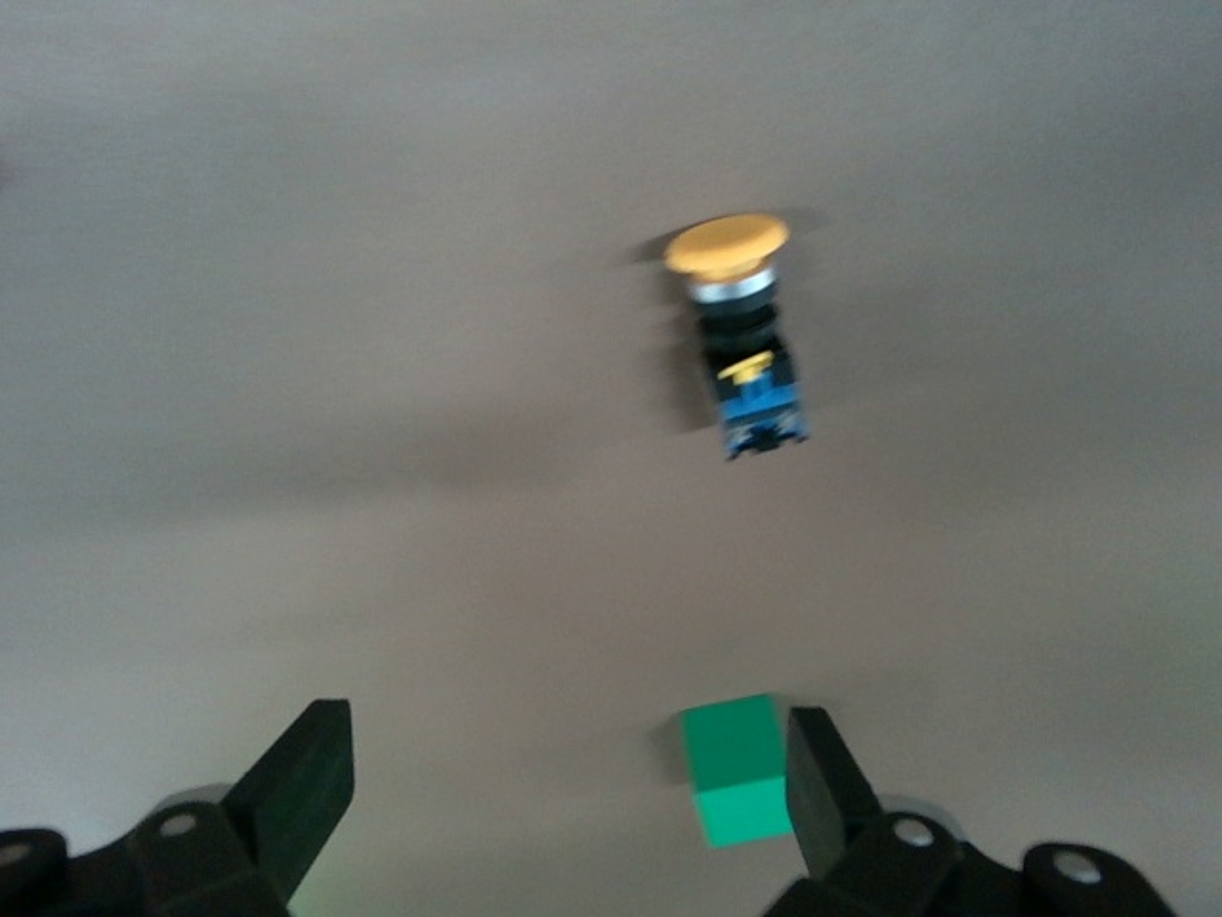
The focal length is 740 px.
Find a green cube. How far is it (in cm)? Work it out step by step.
Location: (736, 746)
Edge pixels: (727, 702), (750, 840)
Size in the image = √((750 − 727)² + (840 − 702)²) = 140 px
Actual size ≈ 6.8 cm
Depth = focal length × actual size ÷ size in the image = 740 × 6.8 ÷ 140 = 35.9 cm
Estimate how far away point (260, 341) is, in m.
0.269
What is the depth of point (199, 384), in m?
0.276
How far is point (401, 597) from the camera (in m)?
0.338
